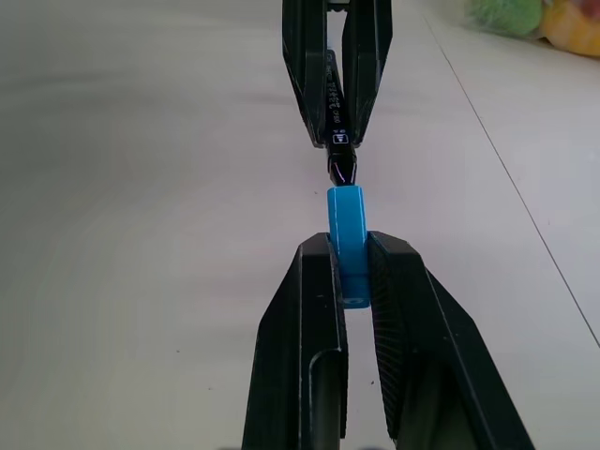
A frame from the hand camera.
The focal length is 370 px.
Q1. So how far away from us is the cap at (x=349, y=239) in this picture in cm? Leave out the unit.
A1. 9.7

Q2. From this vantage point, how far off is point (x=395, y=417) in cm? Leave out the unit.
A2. 6.6

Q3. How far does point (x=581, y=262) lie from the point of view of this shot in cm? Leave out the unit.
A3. 28.7

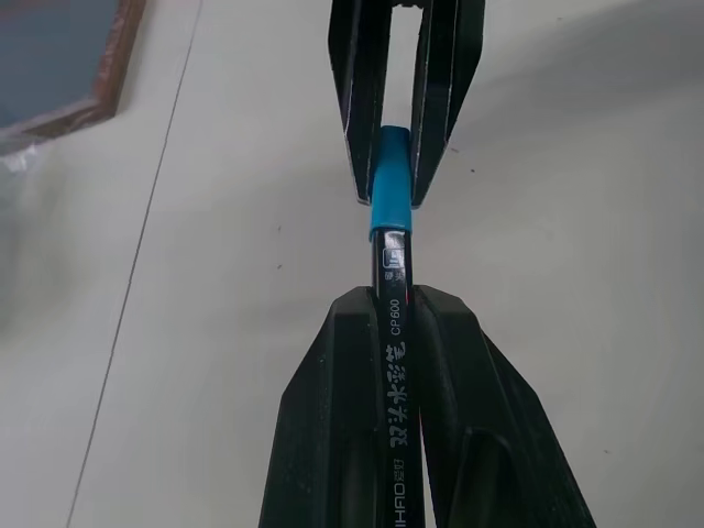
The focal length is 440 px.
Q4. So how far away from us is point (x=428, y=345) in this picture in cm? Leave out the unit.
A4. 7.6

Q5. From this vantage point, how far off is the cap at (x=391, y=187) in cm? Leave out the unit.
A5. 10.7

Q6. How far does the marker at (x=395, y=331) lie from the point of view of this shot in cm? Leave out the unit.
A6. 8.6

